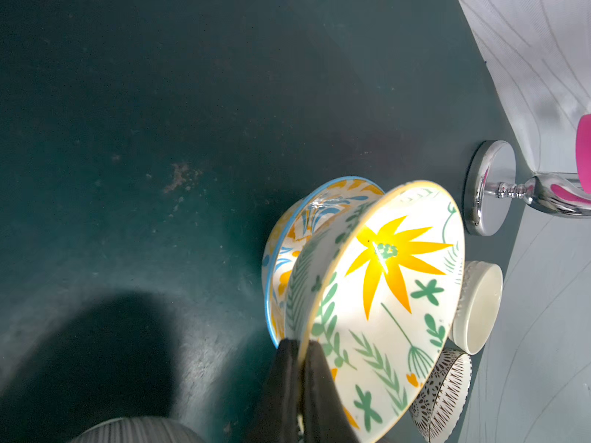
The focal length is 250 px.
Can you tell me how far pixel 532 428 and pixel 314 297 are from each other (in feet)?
2.417

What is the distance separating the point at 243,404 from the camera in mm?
204

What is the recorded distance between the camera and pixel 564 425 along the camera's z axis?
47.3 cm

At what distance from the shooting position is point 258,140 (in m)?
0.171

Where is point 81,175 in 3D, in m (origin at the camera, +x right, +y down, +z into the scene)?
(-0.105, -0.021, 0.123)

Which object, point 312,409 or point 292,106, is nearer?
point 312,409

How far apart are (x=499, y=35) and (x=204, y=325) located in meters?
0.481

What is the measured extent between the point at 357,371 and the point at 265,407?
0.287 feet

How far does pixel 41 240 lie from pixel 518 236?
831mm

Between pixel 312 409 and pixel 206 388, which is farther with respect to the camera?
pixel 206 388

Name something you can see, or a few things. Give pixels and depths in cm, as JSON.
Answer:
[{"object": "blue-rimmed bowl", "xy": [287, 237], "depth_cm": 15.1}]

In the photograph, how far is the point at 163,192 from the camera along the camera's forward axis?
14.5cm

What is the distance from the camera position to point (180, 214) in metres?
0.152

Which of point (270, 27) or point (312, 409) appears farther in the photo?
point (270, 27)

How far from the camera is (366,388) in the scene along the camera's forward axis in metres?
0.130

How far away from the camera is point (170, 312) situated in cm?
15.9

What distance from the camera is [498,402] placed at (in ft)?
1.794

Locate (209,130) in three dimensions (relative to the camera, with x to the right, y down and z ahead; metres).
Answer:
(-0.053, -0.052, 0.152)
